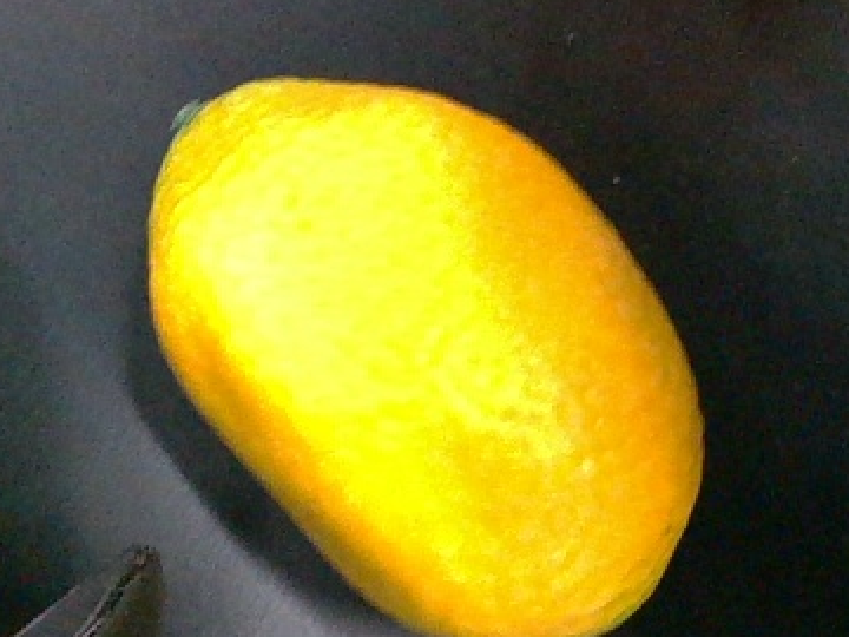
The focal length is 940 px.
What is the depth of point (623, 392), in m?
0.099
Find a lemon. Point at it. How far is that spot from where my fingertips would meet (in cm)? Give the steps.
Where the fingertips would meet: pixel (536, 583), depth ~ 10.0 cm
Lemon: pixel (406, 319), depth ~ 9.4 cm
Forward = object depth - fingertip depth = 9.4 - 10.0 = -0.6 cm
Right of the fingertips ~ -1.3 cm
Down from the fingertips ~ -2.8 cm
Distance = sqrt(forward**2 + right**2 + down**2) = sqrt((-0.6)**2 + (-1.3)**2 + (-2.8)**2) = 3.1 cm
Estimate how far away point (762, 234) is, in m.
0.160
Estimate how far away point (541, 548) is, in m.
0.096
